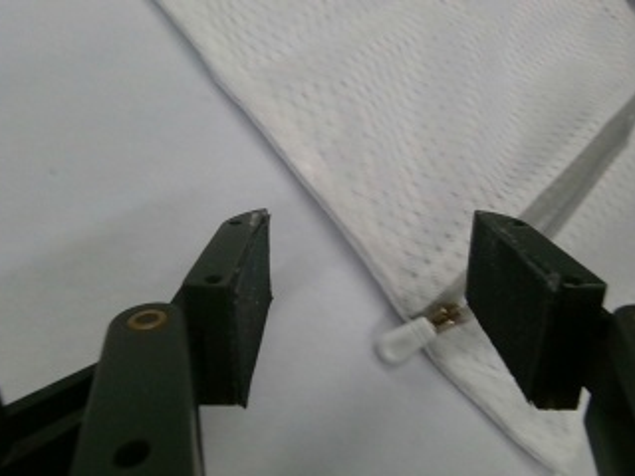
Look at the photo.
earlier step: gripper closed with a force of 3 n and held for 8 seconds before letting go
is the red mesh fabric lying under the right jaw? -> the mesh fabric is white, not red
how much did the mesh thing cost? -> i can't tell the price from a photo.
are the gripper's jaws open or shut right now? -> open
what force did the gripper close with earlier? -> it closed with a force of 3 n.
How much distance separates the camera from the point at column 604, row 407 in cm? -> 6.7 cm
